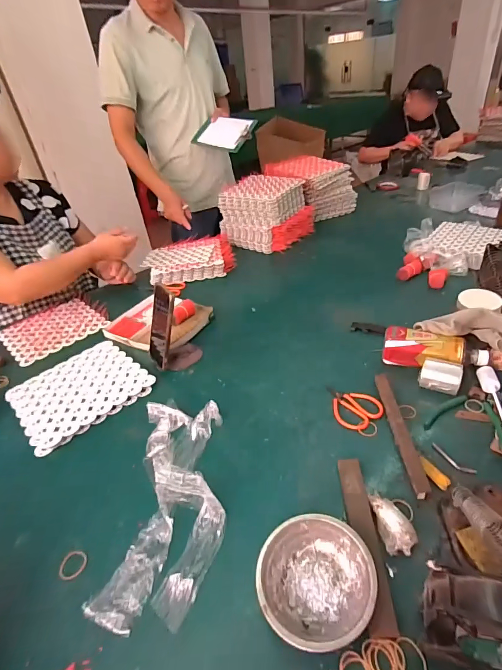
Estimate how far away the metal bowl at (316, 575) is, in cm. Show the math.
Edge pixels: (316, 513), (316, 653)
Real size ≈ 15.8 cm
Size in pixels = 653 − 513 = 140 px
Focal length ≈ 360 px
Depth = focal length × real size ÷ size in pixels = 360 × 15.8 ÷ 140 = 40.6 cm
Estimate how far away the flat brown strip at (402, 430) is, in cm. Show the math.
Edge pixels: (378, 374), (425, 498)
Real size ≈ 21.4 cm
Size in pixels = √((425 − 378)² + (498 − 374)²) = 133 px
Depth = focal length × real size ÷ size in pixels = 360 × 21.4 ÷ 133 = 57.9 cm
